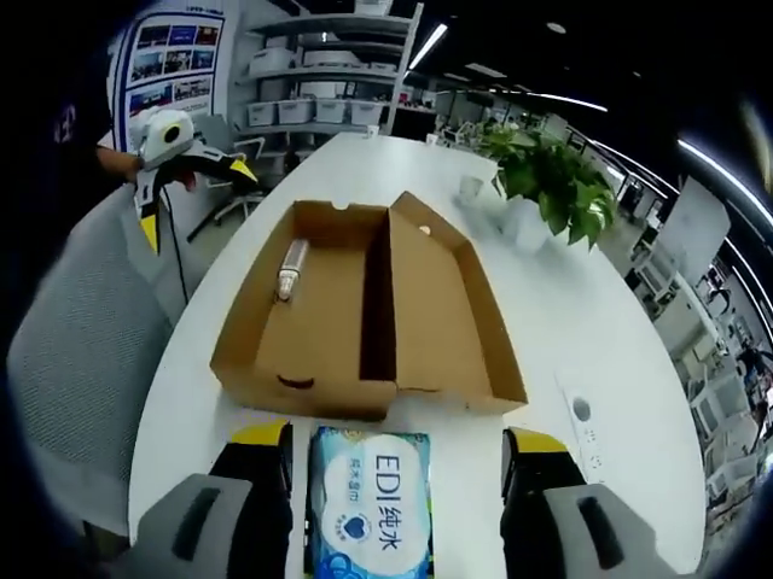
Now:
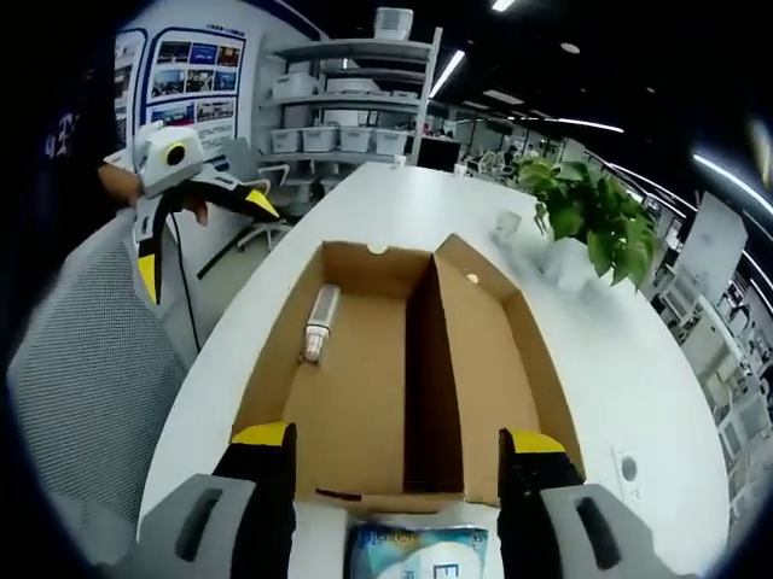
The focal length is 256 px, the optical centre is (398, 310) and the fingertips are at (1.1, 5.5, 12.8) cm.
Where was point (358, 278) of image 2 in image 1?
[324, 230]
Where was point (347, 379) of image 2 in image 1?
[313, 313]
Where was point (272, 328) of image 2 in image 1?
[250, 270]
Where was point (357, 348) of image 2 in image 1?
[322, 289]
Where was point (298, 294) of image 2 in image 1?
[272, 244]
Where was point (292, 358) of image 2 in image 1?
[267, 297]
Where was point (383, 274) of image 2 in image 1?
[346, 227]
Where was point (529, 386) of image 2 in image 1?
[474, 321]
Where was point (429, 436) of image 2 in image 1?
[378, 351]
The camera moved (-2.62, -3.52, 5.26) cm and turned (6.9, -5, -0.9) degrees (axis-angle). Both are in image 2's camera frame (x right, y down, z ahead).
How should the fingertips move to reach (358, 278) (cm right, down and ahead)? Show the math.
Match in image 1: (324, 230)
Lens distortion: too large to triangulate
Depth ≈ 36.0 cm
Right of the camera ≈ -5.8 cm
Down from the camera ≈ -4.7 cm
From the fingertips = (right, down, depth) - fingertips = (-5.8, -4.7, 36.0) - (1.1, 5.5, 12.8) = (-6.9, -10.2, 23.2) cm
If I closed now, would that point be between the fingertips? no
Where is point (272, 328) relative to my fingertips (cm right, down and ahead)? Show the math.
Match in image 1: (250, 270)
Lens distortion: too large to triangulate
Depth ≈ 19.8 cm
Right of the camera ≈ -10.7 cm
Down from the camera ≈ 1.5 cm
From the fingertips = (right, down, depth) - fingertips = (-10.7, 1.5, 19.8) - (1.1, 5.5, 12.8) = (-11.8, -4.0, 7.0) cm
If I closed now, would that point be between the fingertips? no
